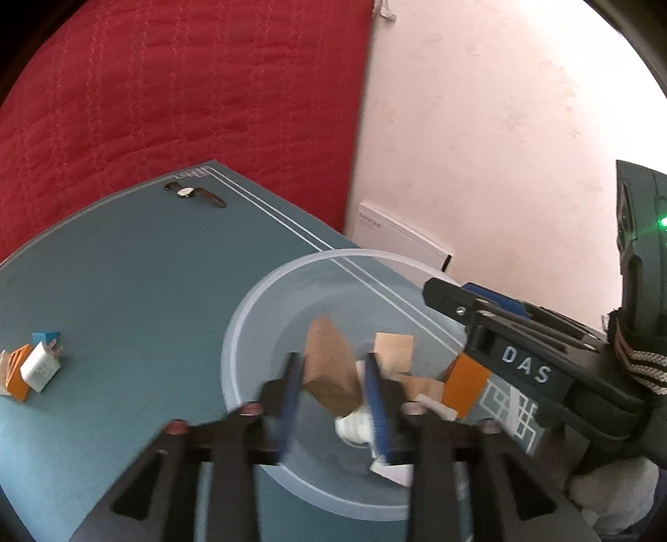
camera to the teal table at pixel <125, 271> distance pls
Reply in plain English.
Roughly 9 inches from the viewpoint.
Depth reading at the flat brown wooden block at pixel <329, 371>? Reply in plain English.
Roughly 4 inches from the viewpoint.
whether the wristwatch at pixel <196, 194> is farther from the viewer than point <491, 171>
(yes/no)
No
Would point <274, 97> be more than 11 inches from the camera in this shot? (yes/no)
Yes
